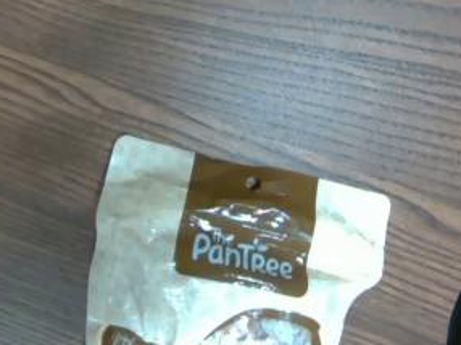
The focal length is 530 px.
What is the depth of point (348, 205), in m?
0.285
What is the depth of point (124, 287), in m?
0.272
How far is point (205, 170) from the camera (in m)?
0.283
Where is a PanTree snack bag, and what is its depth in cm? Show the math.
Pixel: (239, 247)
Endpoints: (90, 278), (344, 315)
Size in the image = sqrt((344 - 90)**2 + (315 - 278)**2) = 257 px
True size ~ 13.8 cm
Distance from the camera = focal length * true size / size in the image = 530 * 13.8 / 257 = 28.5 cm
